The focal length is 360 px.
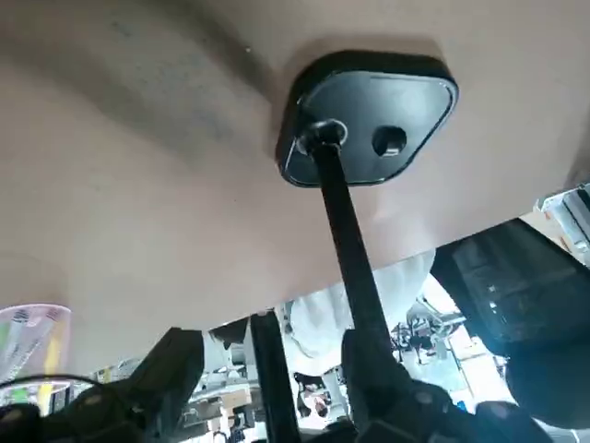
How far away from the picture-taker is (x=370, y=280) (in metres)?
0.209

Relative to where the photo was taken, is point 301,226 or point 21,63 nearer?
point 21,63

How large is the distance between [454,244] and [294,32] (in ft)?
3.443

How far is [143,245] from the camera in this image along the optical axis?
14.72 inches

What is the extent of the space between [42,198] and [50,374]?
0.275 metres

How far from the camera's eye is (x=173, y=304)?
55.3cm

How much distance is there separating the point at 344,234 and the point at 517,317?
0.944 m

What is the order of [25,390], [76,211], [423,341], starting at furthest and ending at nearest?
[423,341]
[25,390]
[76,211]

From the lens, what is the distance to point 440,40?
0.227 meters

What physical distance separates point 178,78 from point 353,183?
0.173m

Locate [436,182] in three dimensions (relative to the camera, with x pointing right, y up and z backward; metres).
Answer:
(0.155, 0.048, -0.399)

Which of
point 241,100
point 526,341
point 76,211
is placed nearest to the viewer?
point 241,100

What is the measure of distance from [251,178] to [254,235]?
11.2cm

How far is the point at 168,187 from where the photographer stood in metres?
0.297

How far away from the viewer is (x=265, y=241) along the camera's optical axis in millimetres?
431

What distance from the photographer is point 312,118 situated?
24.3cm

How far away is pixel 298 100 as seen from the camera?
230 millimetres

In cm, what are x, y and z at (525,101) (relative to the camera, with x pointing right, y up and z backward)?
(19.6, 10.7, -30.5)

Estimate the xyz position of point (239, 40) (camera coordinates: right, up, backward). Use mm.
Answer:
(-33, 103, -197)

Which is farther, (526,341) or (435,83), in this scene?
(526,341)

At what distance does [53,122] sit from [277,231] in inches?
9.69

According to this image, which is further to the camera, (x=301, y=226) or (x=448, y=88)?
(x=301, y=226)

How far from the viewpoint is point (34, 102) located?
20.1cm
